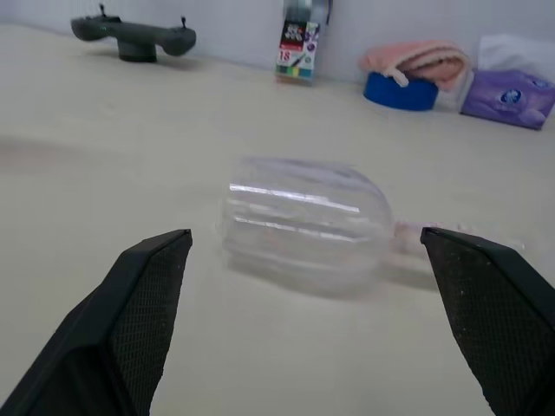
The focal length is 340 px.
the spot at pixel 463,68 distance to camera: 508 millimeters.
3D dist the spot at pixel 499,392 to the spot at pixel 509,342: 11 millimeters.
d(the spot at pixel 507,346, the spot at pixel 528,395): 9 millimeters.
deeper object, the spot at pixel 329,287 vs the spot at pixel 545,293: The spot at pixel 329,287.
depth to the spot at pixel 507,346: 67 millimeters.
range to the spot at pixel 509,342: 66 millimeters.
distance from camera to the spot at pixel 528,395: 62 millimeters.
